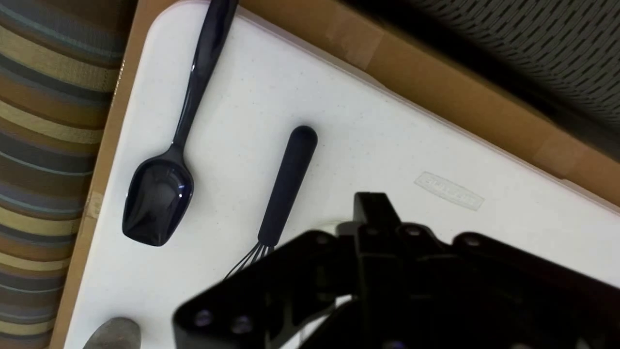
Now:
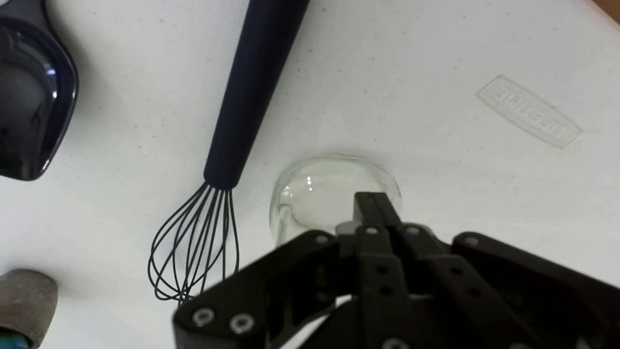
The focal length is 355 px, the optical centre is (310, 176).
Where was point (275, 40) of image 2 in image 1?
[300, 163]
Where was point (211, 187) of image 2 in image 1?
[262, 245]
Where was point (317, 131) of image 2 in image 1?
[324, 208]
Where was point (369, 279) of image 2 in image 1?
on the gripper
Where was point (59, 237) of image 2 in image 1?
[153, 289]
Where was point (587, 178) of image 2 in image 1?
[499, 228]
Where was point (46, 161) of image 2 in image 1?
[170, 234]
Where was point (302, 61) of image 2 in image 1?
[314, 170]
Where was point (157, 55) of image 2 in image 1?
[235, 172]
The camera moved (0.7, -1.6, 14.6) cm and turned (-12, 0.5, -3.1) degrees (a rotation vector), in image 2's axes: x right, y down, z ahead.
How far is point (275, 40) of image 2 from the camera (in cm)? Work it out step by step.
Match in image 1: (300, 163)
Lens distortion: small
Corrected for the turn = (300, 163) rotated by (12, -0.5, 3.1) degrees = (299, 86)
Shift in y = 86 - 40 = 46 px
Pixels from centre = 86 - 176 = -90 px
Depth = (focal length * move down - pixels from centre * move ahead) / shift = (355 * (-1.6) - (-90) * 14.6) / 46 = (-568 - (-1314)) / 46 = 746 / 46 = 16.2 cm
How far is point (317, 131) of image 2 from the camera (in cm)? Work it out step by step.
Match in image 1: (324, 208)
Lens distortion: small
Corrected for the turn = (324, 208) rotated by (12, -0.5, 3.1) degrees = (321, 134)
Shift in x = 321 - 317 = 4 px, too small to triangulate
Depth ≈ 21.9 cm
